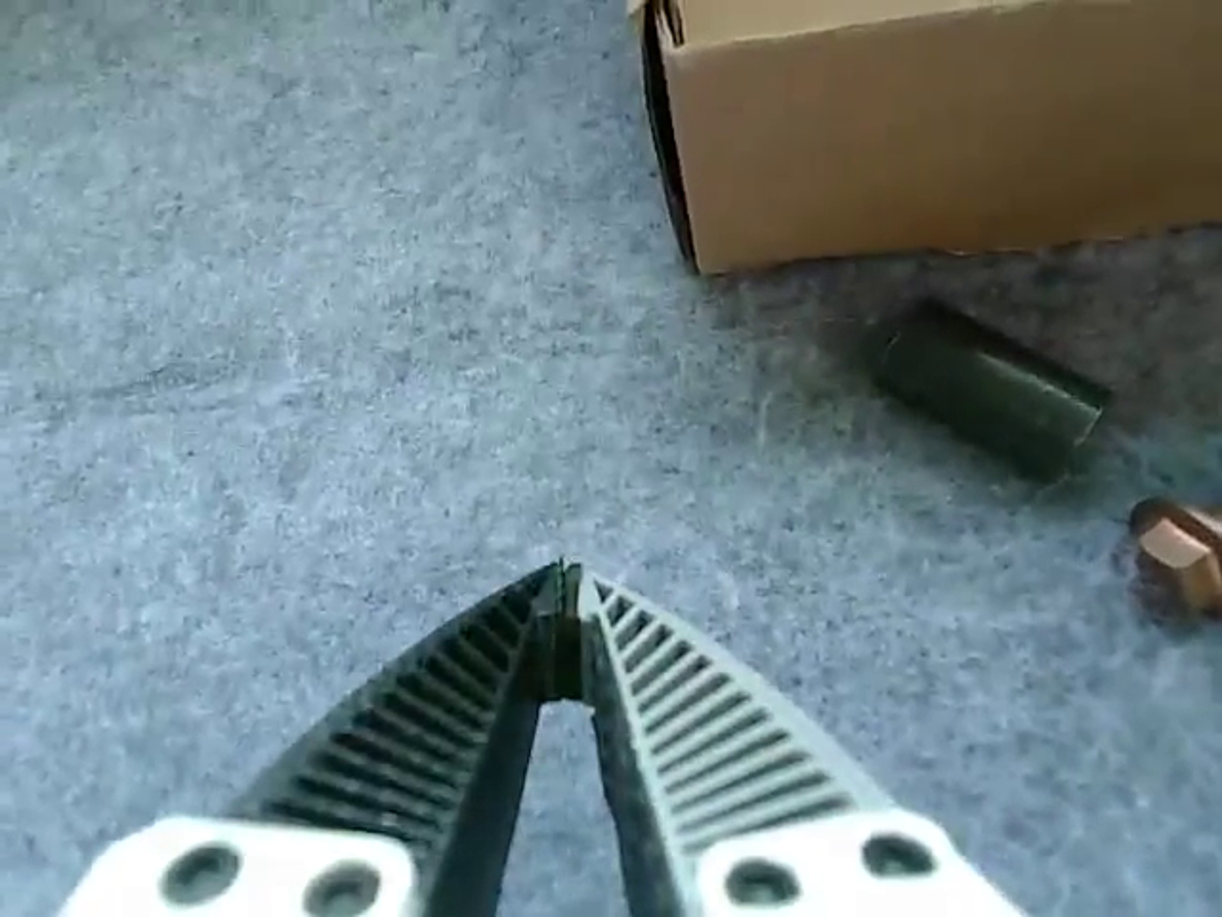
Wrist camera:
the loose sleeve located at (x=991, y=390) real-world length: 4.2 centimetres
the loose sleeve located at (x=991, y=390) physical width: 1.8 centimetres
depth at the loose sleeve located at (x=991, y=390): 14.2 centimetres
